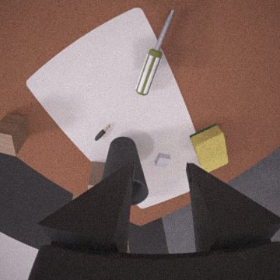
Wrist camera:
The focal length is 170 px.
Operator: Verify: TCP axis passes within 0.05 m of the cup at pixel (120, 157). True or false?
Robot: False
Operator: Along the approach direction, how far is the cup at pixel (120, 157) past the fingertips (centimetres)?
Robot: 13.1 cm
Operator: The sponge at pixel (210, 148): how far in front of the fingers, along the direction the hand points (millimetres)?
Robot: 189 mm
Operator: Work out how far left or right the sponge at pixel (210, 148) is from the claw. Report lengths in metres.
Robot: 0.109 m to the right
